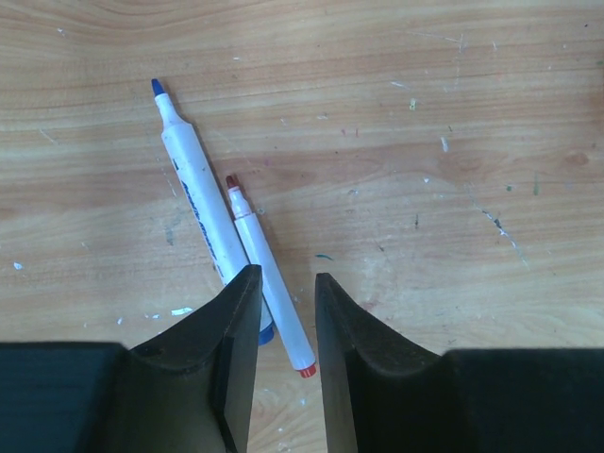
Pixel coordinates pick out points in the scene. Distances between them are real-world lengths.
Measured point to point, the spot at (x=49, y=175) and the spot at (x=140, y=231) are 4.3 centimeters apart.
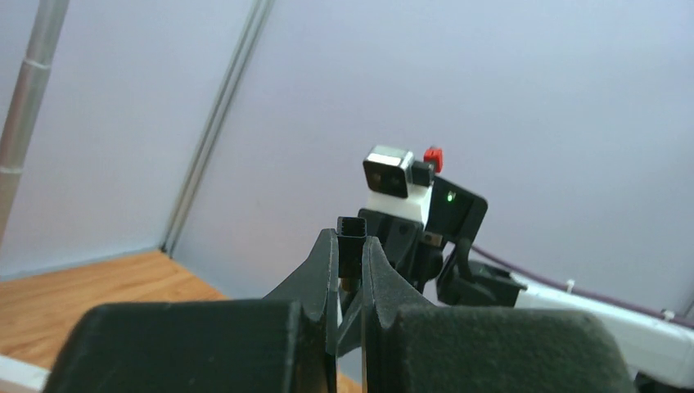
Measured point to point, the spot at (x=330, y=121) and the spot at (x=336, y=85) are 7.9 centimeters apart.
